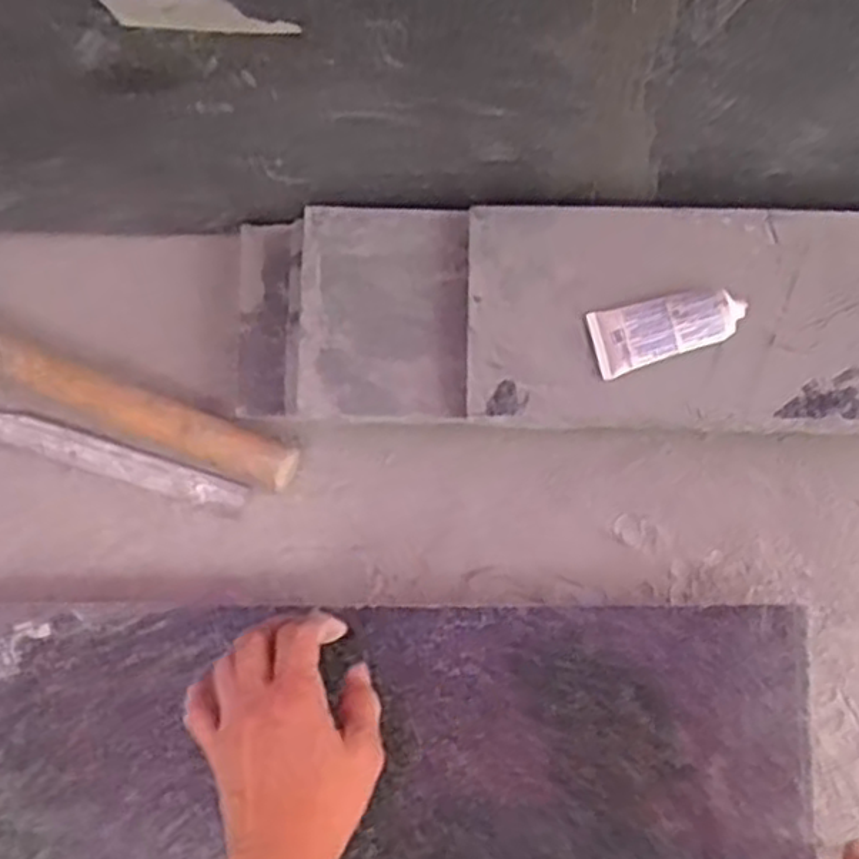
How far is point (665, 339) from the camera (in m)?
0.578
